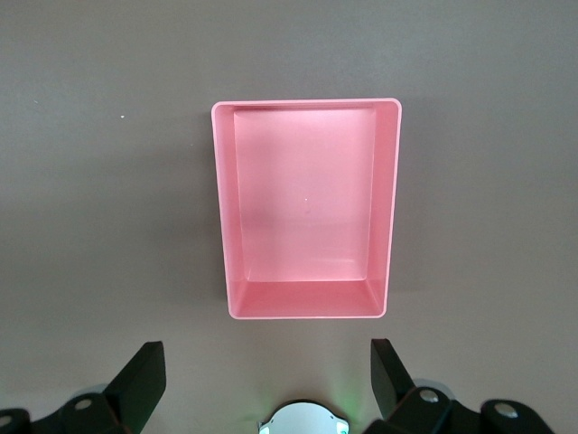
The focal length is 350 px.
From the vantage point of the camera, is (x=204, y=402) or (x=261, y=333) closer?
(x=261, y=333)

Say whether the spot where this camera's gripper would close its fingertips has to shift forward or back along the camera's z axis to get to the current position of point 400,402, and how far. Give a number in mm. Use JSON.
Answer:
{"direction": "back", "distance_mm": 58}

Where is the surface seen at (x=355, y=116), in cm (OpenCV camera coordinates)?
(9.8, -15.6, 53.2)

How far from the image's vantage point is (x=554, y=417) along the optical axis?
71.5cm

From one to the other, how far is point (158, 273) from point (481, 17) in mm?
646

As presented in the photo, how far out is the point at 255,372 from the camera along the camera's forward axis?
69.1cm

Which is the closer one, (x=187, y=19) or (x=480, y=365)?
(x=187, y=19)

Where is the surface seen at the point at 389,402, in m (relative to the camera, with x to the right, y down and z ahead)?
(0.035, 0.065, 0.121)

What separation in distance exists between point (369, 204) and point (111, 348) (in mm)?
565

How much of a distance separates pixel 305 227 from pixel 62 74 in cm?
44.0

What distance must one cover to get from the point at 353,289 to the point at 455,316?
21.0 centimetres

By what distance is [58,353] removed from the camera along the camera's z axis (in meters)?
0.685

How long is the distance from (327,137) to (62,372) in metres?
0.697

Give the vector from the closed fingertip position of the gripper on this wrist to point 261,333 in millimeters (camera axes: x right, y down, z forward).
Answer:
(-45, 157, 497)

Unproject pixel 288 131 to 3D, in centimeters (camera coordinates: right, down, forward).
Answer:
(-0.4, -13.4, 54.1)

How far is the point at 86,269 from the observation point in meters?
0.624

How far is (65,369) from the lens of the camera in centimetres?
69.8

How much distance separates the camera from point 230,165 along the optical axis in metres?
0.526

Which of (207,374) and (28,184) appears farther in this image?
(207,374)

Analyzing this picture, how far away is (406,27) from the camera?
49.0 cm

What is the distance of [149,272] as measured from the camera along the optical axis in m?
0.623

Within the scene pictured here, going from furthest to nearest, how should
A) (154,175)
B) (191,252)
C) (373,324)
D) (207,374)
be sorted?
(207,374), (373,324), (191,252), (154,175)

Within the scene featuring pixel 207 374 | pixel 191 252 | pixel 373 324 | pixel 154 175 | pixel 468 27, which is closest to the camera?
pixel 468 27

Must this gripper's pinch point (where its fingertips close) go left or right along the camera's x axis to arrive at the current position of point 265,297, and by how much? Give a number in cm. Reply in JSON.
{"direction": "left", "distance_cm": 3.1}

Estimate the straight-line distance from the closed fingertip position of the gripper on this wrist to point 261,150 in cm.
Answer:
42.4

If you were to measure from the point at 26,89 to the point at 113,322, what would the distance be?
42.0cm

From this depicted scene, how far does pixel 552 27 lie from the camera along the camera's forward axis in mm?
487
